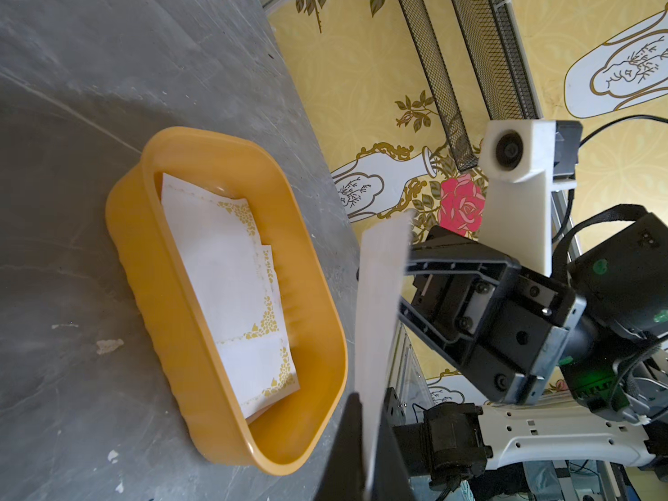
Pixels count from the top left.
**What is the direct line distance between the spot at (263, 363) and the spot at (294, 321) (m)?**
0.063 m

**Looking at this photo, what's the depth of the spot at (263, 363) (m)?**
0.290 m

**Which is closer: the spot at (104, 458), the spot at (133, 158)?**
the spot at (104, 458)

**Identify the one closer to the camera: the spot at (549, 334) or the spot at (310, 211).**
the spot at (549, 334)

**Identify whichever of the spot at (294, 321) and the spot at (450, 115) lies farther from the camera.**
the spot at (450, 115)

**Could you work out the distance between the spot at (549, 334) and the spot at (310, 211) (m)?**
0.405 m

